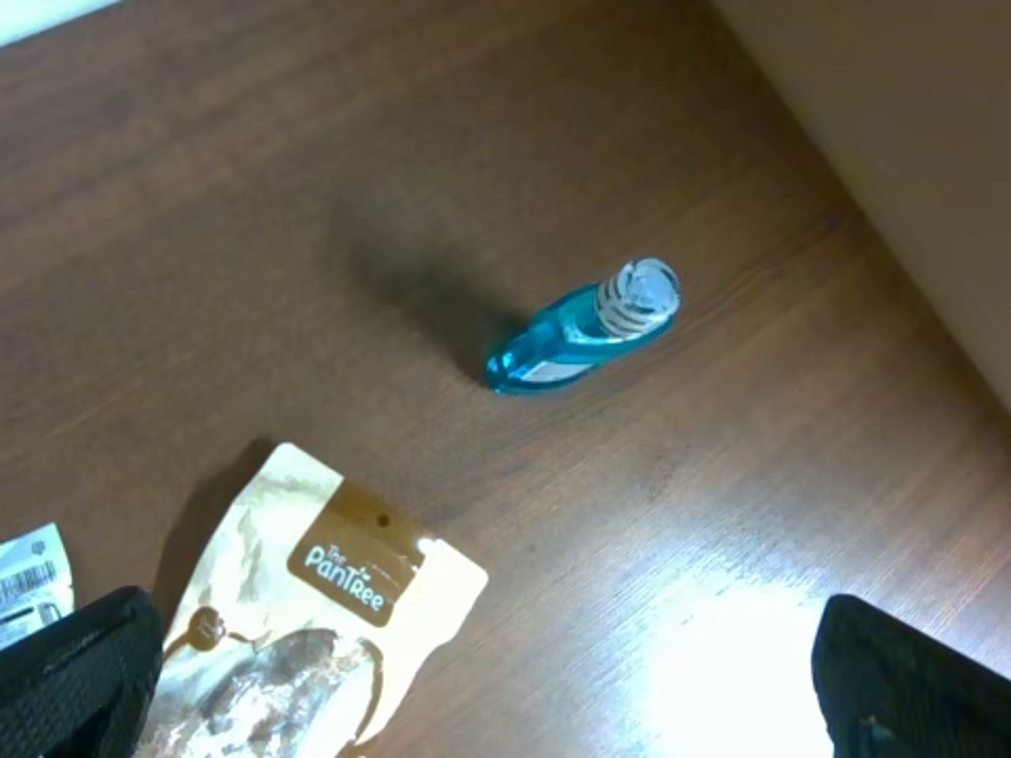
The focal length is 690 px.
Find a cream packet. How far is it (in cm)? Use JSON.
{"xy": [329, 596], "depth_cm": 38.6}
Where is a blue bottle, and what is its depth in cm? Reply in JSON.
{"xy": [613, 314], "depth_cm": 32.8}
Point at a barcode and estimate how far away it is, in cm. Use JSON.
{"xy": [15, 586], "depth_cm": 37.1}
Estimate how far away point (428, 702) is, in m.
0.42
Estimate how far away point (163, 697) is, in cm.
36.5
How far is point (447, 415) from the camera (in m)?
0.46
